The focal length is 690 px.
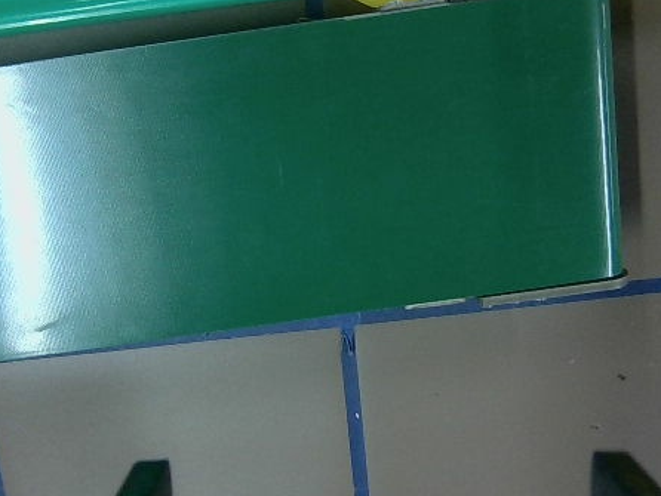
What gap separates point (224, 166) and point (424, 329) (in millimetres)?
177

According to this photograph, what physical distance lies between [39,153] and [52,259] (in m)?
0.055

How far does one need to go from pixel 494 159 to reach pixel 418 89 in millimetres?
52

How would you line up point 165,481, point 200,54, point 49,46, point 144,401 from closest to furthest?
point 165,481, point 200,54, point 49,46, point 144,401

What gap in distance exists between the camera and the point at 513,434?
0.466 metres

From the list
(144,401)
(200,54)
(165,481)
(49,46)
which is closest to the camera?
(165,481)

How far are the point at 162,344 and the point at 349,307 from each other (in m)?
0.146

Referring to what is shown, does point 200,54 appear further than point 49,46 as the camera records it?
No

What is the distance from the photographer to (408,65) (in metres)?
0.333

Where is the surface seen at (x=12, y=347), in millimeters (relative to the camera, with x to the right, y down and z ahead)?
(-168, 52, 365)

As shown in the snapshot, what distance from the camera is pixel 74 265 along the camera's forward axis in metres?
0.355

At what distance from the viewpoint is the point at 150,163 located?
0.343 meters

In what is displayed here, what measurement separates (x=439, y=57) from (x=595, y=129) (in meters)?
0.086

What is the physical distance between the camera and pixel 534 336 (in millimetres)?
447

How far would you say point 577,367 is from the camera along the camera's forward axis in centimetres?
45.3

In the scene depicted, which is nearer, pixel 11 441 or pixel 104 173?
pixel 104 173

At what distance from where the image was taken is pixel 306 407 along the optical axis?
0.457 m

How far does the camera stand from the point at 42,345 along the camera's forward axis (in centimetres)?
36.5

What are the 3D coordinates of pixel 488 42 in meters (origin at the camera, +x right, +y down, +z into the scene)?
(0.076, -0.100, 0.330)

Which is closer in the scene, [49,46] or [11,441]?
[49,46]

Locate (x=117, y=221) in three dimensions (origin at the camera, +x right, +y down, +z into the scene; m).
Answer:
(-0.108, -0.014, 0.350)

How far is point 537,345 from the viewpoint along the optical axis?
0.449 meters

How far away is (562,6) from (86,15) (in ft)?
0.796
